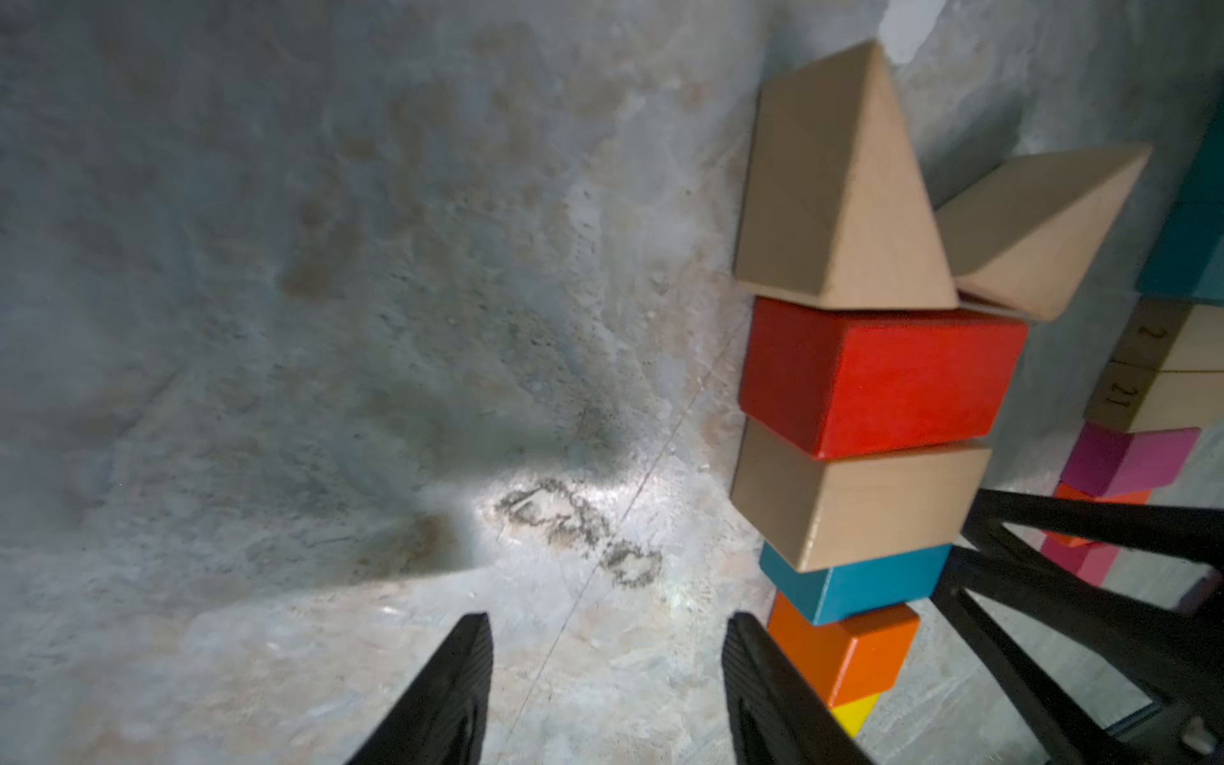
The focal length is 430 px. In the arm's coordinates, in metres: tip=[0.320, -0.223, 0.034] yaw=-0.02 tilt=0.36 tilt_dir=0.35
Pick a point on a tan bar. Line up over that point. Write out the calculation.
Tan bar: pixel (855, 502)
Spot straight below the gripper: (574, 556)
Offset right in the picture ≈ 0.063 m
Offset up in the picture ≈ 0.020 m
Picture right, in the arm's axes = (cos(yaw), sin(yaw)) = (cos(-0.02), sin(-0.02)) = (1.000, -0.020)
Picture up, in the arm's axes = (-sin(yaw), cos(yaw)) = (0.020, 1.000)
Move = offset right * picture right + offset up * picture up = 0.063 * (1.000, -0.020) + 0.020 * (0.020, 1.000) = (0.063, 0.019) m
Goal = tip + move = (0.320, -0.223) + (0.063, 0.019) = (0.383, -0.204) m
Distance to move = sqrt(0.063^2 + 0.019^2) = 0.066 m
Already lined up (within 0.02 m)? 0.066 >= 0.02, so no
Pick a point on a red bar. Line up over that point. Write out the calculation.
Red bar: pixel (881, 378)
Spot straight below the gripper: (574, 556)
Offset right in the picture ≈ 0.062 m
Offset up in the picture ≈ 0.050 m
Picture right, in the arm's axes = (cos(yaw), sin(yaw)) = (cos(-0.02), sin(-0.02)) = (1.000, -0.020)
Picture up, in the arm's axes = (-sin(yaw), cos(yaw)) = (0.020, 1.000)
Move = offset right * picture right + offset up * picture up = 0.062 * (1.000, -0.020) + 0.050 * (0.020, 1.000) = (0.063, 0.049) m
Goal = tip + move = (0.320, -0.223) + (0.063, 0.049) = (0.383, -0.174) m
Distance to move = sqrt(0.063^2 + 0.049^2) = 0.080 m
Already lined up (within 0.02 m)? 0.080 >= 0.02, so no
